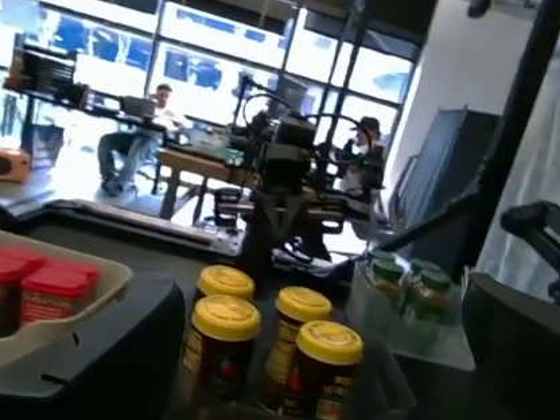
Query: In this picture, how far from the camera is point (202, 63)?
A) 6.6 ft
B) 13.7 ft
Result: B)
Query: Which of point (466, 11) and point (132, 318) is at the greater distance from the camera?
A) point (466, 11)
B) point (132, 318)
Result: A)
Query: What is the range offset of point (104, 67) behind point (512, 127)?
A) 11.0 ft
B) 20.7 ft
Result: A)
